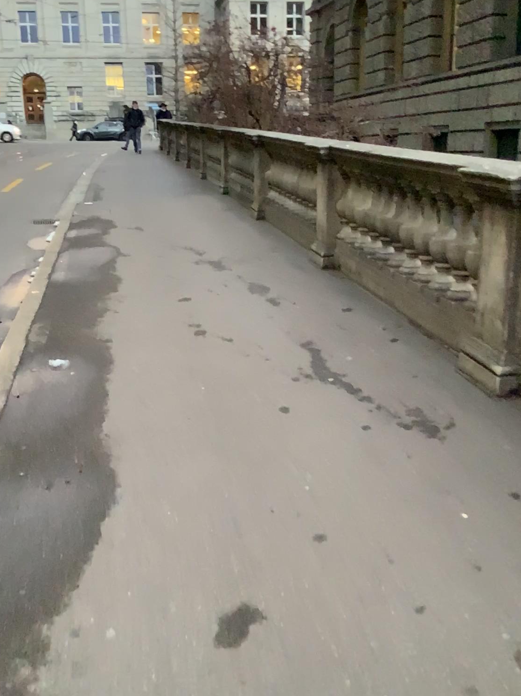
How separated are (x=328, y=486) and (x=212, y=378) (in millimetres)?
1296

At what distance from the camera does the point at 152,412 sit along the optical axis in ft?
11.9

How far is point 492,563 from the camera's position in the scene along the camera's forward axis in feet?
7.82

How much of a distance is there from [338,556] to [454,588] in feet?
1.26

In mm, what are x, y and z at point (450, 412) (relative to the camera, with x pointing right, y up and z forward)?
(890, -304, 3479)

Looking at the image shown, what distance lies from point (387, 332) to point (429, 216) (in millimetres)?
771

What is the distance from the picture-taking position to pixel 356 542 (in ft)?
8.31

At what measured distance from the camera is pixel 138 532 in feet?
8.64

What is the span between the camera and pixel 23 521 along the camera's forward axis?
2719mm

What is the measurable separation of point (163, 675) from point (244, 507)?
87cm

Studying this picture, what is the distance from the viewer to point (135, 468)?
3083mm

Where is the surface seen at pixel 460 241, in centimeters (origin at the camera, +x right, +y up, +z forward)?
(113, 60, 419)

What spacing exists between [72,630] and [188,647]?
355mm

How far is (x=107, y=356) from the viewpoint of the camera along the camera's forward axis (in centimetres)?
439

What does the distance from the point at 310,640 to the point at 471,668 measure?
44 centimetres

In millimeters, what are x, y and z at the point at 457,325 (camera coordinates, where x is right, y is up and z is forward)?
(1082, 125, 4082)

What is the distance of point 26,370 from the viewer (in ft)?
14.0

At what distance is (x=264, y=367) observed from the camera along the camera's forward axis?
415cm
